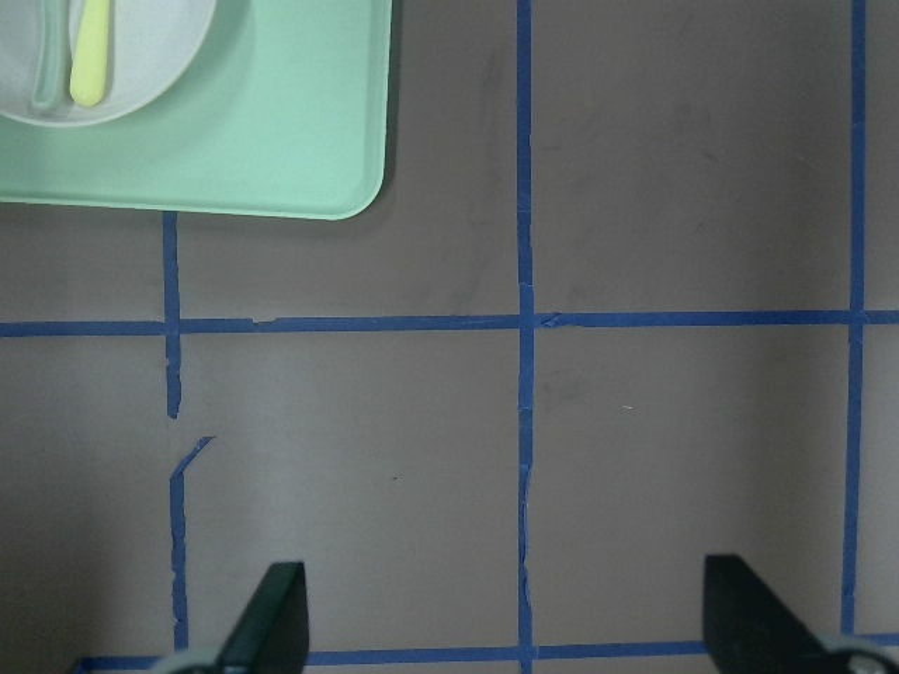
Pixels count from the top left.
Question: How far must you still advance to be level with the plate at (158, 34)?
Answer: About 30.2 centimetres.

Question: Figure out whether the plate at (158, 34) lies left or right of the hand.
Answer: Left.

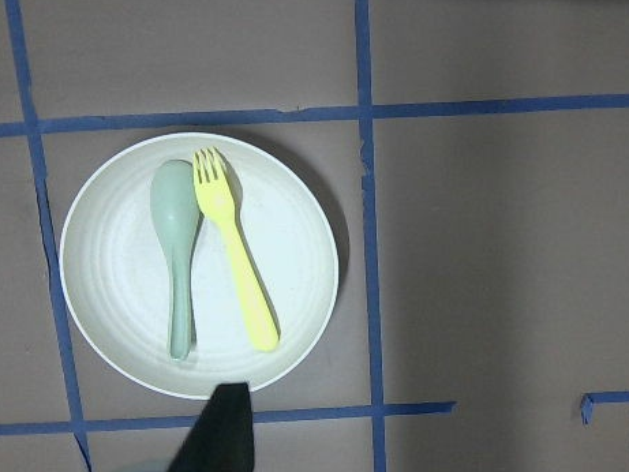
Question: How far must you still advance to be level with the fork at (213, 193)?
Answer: About 30.5 centimetres.

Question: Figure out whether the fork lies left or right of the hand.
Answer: Left.

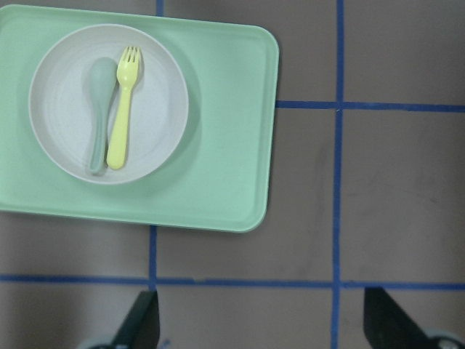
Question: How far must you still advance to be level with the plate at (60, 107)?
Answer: About 29.1 centimetres.

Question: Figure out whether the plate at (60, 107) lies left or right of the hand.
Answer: Left.

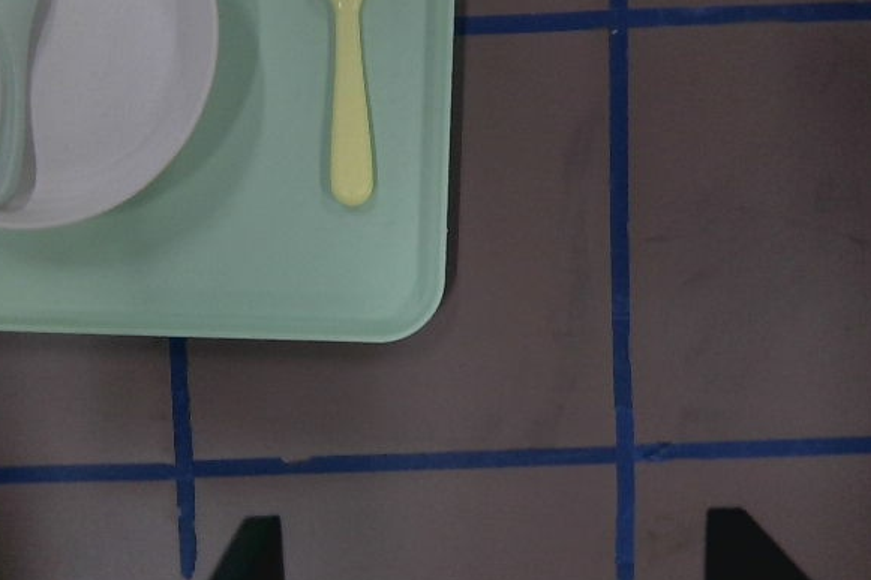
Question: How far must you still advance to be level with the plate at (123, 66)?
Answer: About 22.5 centimetres.

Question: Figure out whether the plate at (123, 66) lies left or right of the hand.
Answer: Left.

